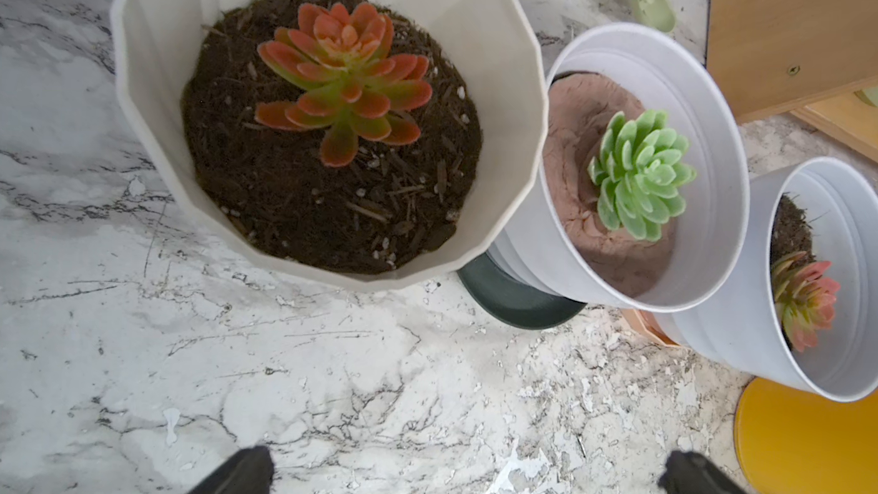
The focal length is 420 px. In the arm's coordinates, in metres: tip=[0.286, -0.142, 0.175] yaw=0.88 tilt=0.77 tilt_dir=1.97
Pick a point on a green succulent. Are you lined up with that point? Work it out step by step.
Green succulent: at (638, 172)
Going straight down, the gripper lands at: (349, 380)
Offset right in the picture ≈ 0.112 m
Offset up in the picture ≈ 0.097 m
Picture right, in the arm's axes = (cos(yaw), sin(yaw)) = (cos(0.88), sin(0.88)) = (0.637, 0.771)
Picture up, in the arm's axes = (-sin(yaw), cos(yaw)) = (-0.771, 0.637)
Move = offset right × picture right + offset up × picture up = 0.112 × (0.637, 0.771) + 0.097 × (-0.771, 0.637) = (-0.003, 0.148) m
New position = tip + move = (0.286, -0.142) + (-0.003, 0.148) = (0.283, 0.006) m
Distance to move = √((-0.003)² + 0.148²) = 0.148 m
Lined up (within 0.02 m)? 0.148 ≥ 0.02, so no
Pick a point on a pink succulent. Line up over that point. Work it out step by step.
Pink succulent: at (363, 89)
Going straight down, the gripper lands at: (349, 380)
Offset right in the picture ≈ -0.017 m (measured parallel to the ground, though from here the point appears right of the landing spot)
Offset up in the picture ≈ 0.115 m
Picture right, in the arm's axes = (cos(yaw), sin(yaw)) = (cos(0.88), sin(0.88)) = (0.637, 0.771)
Picture up, in the arm's axes = (-sin(yaw), cos(yaw)) = (-0.771, 0.637)
Move = offset right × picture right + offset up × picture up = -0.017 × (0.637, 0.771) + 0.115 × (-0.771, 0.637) = (-0.099, 0.060) m
New position = tip + move = (0.286, -0.142) + (-0.099, 0.060) = (0.187, -0.082) m
Distance to move = √((-0.099)² + 0.060²) = 0.116 m
Lined up to begin with (within 0.02 m)? 0.116 ≥ 0.02, so no
